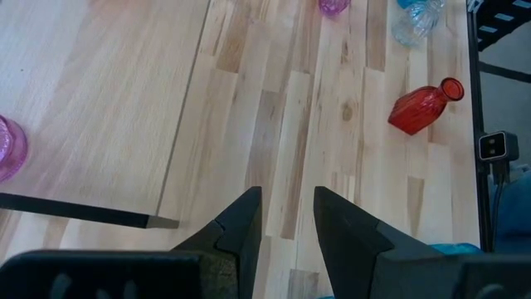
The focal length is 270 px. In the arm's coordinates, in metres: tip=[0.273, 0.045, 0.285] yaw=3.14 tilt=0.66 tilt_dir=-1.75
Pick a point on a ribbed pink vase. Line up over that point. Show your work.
Ribbed pink vase: pixel (13, 141)
Where the gripper would land: (249, 225)
Gap right in the picture ≈ -0.208 m
Gap up in the picture ≈ 0.062 m
Picture right, in the arm's axes = (cos(yaw), sin(yaw)) = (cos(3.14), sin(3.14)) = (-1.000, 0.002)
Picture up, in the arm's axes = (-sin(yaw), cos(yaw)) = (-0.002, -1.000)
Move = gap right × picture right + gap up × picture up = -0.208 × (-1.000, 0.002) + 0.062 × (-0.002, -1.000) = (0.208, -0.062) m
Target = tip + move = (0.273, 0.045) + (0.208, -0.062) = (0.481, -0.017) m
Length of the move = √(0.208² + (-0.062)²) = 0.217 m
Lined up to begin with (within 0.02 m)? 0.217 ≥ 0.02, so no
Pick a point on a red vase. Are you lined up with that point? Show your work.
Red vase: pixel (419, 107)
Where the gripper would land: (249, 225)
Gap right in the picture ≈ 0.265 m
Gap up in the picture ≈ 0.177 m
Picture right, in the arm's axes = (cos(yaw), sin(yaw)) = (cos(3.14), sin(3.14)) = (-1.000, 0.002)
Picture up, in the arm's axes = (-sin(yaw), cos(yaw)) = (-0.002, -1.000)
Move = gap right × picture right + gap up × picture up = 0.265 × (-1.000, 0.002) + 0.177 × (-0.002, -1.000) = (-0.265, -0.176) m
Target = tip + move = (0.273, 0.045) + (-0.265, -0.176) = (0.008, -0.131) m
Length of the move = √((-0.265)² + (-0.176)²) = 0.318 m
Lined up (within 0.02 m)? 0.318 ≥ 0.02, so no
